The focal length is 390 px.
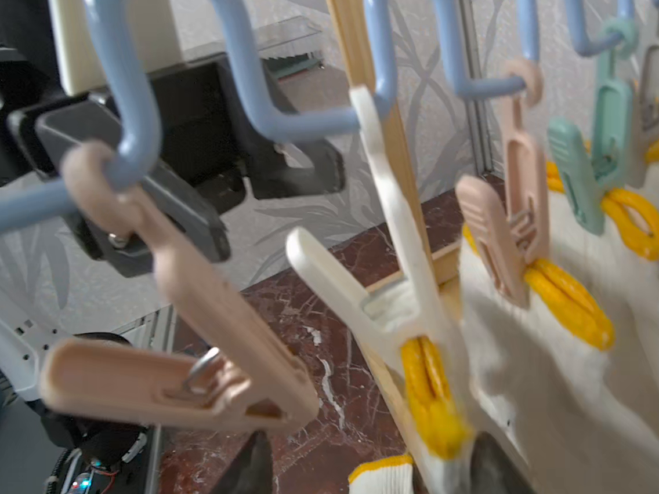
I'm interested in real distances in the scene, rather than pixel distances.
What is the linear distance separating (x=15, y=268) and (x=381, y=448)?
0.708 metres

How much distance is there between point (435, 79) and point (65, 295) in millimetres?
821

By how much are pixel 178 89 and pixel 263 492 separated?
0.151 m

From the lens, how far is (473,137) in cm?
83.9

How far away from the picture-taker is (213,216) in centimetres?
12.8

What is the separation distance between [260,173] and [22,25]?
0.138m

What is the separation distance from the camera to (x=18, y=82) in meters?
0.238

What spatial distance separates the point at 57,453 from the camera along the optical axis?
0.615m

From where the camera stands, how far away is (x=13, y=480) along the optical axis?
1.985 ft

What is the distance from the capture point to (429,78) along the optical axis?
779 mm

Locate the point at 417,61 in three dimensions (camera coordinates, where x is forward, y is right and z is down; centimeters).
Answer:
(76.1, 18.0, -35.0)

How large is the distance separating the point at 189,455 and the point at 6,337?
23.8 centimetres

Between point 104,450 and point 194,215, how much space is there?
52.5cm

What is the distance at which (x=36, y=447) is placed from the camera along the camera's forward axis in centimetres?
64.0

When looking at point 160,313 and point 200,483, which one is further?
point 160,313

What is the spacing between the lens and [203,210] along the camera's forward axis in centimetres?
12.8

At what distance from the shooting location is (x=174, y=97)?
17.4 cm

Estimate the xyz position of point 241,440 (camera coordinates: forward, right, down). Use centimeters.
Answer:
(51.4, -10.6, 22.4)

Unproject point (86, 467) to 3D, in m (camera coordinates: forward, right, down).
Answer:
(0.547, -0.305, 0.260)
